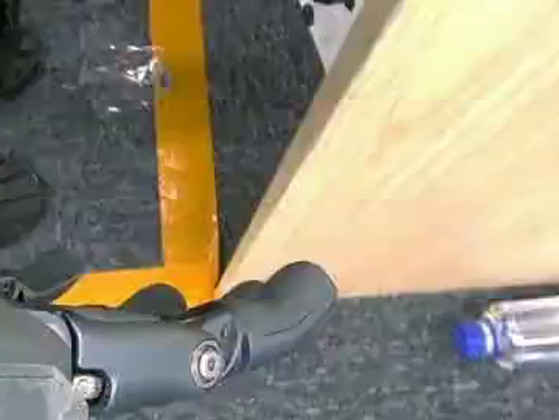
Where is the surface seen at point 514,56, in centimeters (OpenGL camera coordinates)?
(6.8, 4.6, -21.2)

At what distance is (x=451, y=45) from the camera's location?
0.20 meters

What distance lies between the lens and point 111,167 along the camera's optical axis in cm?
74.3

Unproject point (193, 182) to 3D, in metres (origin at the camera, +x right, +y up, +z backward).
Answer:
(-0.100, 0.031, -0.764)

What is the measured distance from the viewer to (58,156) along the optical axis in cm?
73.1

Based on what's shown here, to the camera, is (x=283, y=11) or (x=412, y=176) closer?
(x=412, y=176)

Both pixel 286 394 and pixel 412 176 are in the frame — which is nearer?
pixel 412 176

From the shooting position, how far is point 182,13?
32.06 inches

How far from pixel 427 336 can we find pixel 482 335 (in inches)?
2.12

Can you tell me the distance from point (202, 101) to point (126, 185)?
0.14m

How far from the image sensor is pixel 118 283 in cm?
71.6

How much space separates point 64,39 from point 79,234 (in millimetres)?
240

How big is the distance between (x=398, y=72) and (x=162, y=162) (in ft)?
1.89

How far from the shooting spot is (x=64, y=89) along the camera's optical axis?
751mm

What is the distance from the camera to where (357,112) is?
0.24 m

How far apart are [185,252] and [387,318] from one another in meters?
0.23

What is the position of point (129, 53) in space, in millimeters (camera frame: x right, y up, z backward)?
(-180, 188, -782)

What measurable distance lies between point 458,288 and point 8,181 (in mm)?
508

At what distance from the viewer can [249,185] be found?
2.551 ft

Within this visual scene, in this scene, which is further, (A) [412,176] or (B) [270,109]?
(B) [270,109]

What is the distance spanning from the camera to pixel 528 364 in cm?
78.1
